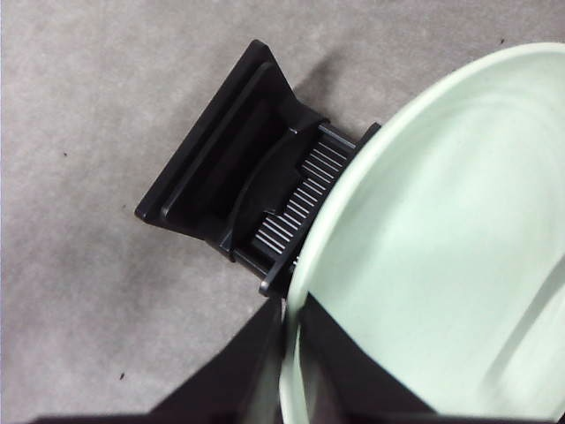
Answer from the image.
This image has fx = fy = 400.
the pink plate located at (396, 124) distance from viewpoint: Not in this picture
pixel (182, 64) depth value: 12 in
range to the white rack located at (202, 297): Not in the image
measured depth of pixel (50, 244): 12 in
